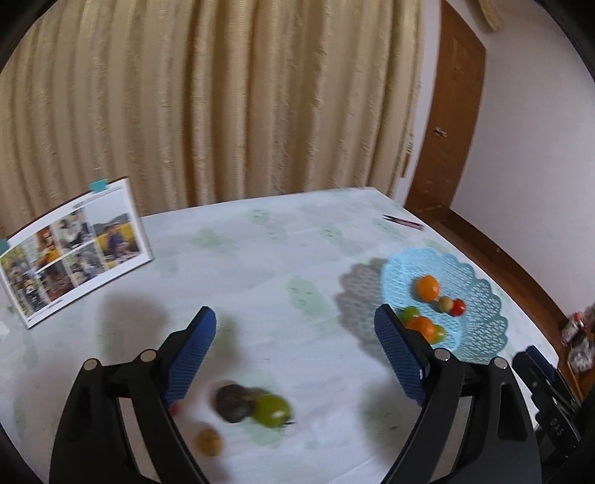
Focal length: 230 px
Could you estimate how far the green fruit seen at (271, 409) is from the camera?
1: 15.8cm
2: 22.5cm
1
Please compute the straight-line distance between the dark fruit seen at (232, 402) and the green fruit seen at (271, 409).
1: 3.5cm
2: 1.7cm
3: 7.4cm
4: 0.8cm
1
Quick sanity check: the pen seen at (404, 222) more than 26cm out from the camera?
1: Yes
2: No
1
What depth does the camera see the light blue lattice basket seen at (483, 297) at?
1: 14.2cm
2: 47.9cm
3: 26.1cm
3
Is pixel (462, 120) located more distant from the camera compared to the dark fruit seen at (232, 402)?
1: No
2: Yes
2
From the pen seen at (404, 222), how far is pixel (242, 322)?
1: 42.7cm
2: 85.6cm
3: 21.3cm
4: 171.5cm
1
Can you measure pixel (433, 302) to the light blue lattice basket seen at (483, 297)?
1: 9.1cm
2: 14.6cm
1
